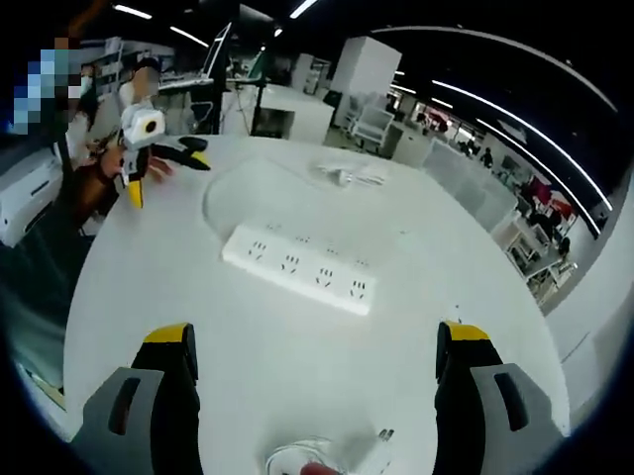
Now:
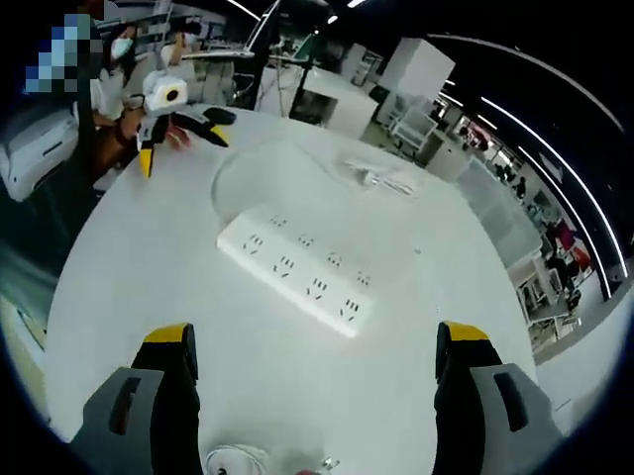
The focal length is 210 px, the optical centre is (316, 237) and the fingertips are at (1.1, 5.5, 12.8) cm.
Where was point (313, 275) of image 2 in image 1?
[318, 266]
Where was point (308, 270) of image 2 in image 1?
[313, 263]
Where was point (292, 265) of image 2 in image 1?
[297, 261]
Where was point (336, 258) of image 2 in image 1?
[334, 248]
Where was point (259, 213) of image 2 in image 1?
[255, 222]
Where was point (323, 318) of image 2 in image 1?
[335, 301]
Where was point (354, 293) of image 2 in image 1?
[357, 274]
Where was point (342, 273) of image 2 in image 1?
[342, 259]
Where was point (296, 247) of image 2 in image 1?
[297, 245]
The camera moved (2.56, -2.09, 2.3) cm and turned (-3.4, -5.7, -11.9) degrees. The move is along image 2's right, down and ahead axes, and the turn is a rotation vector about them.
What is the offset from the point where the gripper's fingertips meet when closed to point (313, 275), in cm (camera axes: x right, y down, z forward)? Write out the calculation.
In image 1: (318, 266)
Lens distortion: small
Without the rotation = (318, 266) rotated by (3.4, 5.7, 11.9) degrees = (334, 256)
Disparity in x = 334 - 313 = 21 px
Pixels from centre = 334 - 316 = 18 px
Depth = (focal length · move right - pixels from centre · move ahead) / disparity = (210 · 2.56 - 18 · 2.3) / 21 = (537.6 - 41.4) / 21 = 496.2 / 21 = 23.6 cm
Right of the camera = (x - centre x) · depth / focal length = (313 - 316) · 23.6 / 210 = -0.3 cm
Down from the camera = (y - centre y) · depth / focal length = (275 - 237) · 23.6 / 210 = 4.3 cm
From the fingertips = (right, down, depth) - fingertips = (-0.3, 4.3, 23.6) - (1.1, 5.5, 12.8) = (-1.4, -1.2, 10.8) cm
Between the fingers? no
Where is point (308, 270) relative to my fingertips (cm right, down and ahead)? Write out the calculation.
In image 1: (313, 263)
Lens distortion: small
Without the rotation = (313, 263) rotated by (3.4, 5.7, 11.9) degrees = (330, 252)
Disparity in x = 330 - 308 = 22 px
Pixels from centre = 330 - 316 = 14 px
Depth = (focal length · move right - pixels from centre · move ahead) / disparity = (210 · 2.56 - 14 · 2.3) / 22 = (537.6 - 32.2) / 22 = 505.4 / 22 = 23.0 cm
Right of the camera = (x - centre x) · depth / focal length = (308 - 316) · 23.0 / 210 = -0.9 cm
Down from the camera = (y - centre y) · depth / focal length = (270 - 237) · 23.0 / 210 = 3.6 cm
From the fingertips = (right, down, depth) - fingertips = (-0.9, 3.6, 23.0) - (1.1, 5.5, 12.8) = (-2.0, -1.9, 10.2) cm
Between the fingers? no
